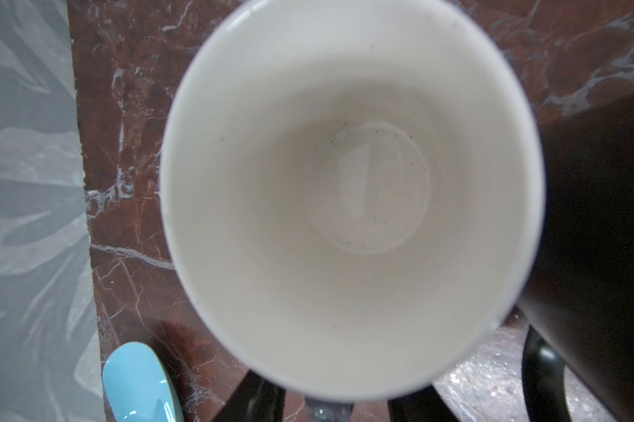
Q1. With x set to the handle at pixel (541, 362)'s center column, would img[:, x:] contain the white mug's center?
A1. no

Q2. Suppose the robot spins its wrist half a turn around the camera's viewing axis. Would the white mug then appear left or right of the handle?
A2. right

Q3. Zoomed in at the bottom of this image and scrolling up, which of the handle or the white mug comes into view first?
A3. the handle

